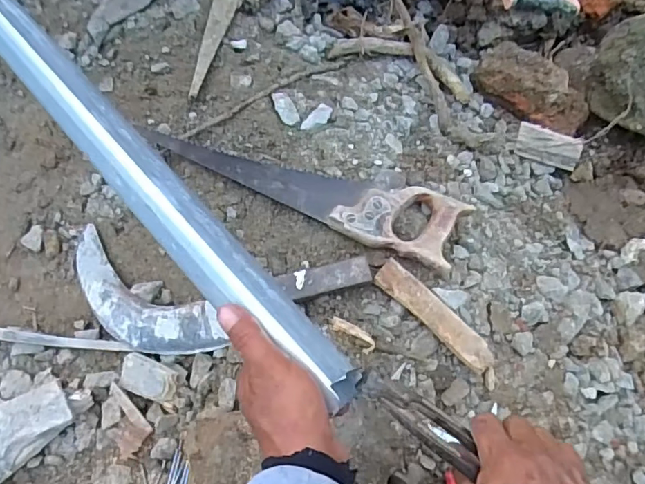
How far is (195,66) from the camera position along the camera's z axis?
0.715 m

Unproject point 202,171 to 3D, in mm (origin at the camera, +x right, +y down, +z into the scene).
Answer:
(-151, -89, 658)

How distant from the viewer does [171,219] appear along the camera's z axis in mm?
409

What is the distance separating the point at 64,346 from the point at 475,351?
476 millimetres

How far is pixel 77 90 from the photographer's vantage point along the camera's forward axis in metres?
0.474

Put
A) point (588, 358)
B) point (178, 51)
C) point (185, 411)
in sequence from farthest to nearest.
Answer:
1. point (178, 51)
2. point (588, 358)
3. point (185, 411)

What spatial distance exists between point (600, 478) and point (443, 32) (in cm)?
71.4

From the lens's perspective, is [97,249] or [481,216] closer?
[97,249]

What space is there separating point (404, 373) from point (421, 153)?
331 mm

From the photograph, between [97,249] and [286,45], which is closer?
[97,249]

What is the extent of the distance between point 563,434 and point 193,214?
496 millimetres

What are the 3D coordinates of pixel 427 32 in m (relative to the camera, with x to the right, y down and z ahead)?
(0.189, -0.376, 0.938)

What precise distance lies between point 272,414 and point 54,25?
2.279 feet

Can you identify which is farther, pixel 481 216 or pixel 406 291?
pixel 481 216

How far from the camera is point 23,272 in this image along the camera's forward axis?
648mm

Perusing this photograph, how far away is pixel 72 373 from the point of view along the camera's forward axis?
609 millimetres

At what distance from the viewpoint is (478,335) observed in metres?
0.595

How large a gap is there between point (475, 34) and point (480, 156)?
269mm

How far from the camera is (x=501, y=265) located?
0.682 m

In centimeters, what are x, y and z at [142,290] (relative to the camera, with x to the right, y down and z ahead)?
(-21.6, 5.8, 62.4)

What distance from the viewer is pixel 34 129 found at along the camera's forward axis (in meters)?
0.703

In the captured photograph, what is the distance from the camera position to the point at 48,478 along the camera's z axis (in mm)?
562

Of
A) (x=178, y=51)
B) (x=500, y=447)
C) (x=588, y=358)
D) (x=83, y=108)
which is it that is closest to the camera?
(x=500, y=447)
